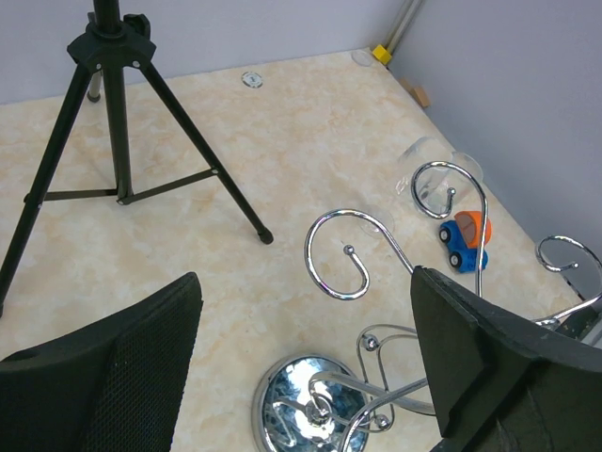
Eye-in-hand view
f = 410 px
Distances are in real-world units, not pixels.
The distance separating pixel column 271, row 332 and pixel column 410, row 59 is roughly 73.7cm.
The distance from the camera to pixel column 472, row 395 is 9.5cm.
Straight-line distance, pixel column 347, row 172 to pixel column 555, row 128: 40.6cm.
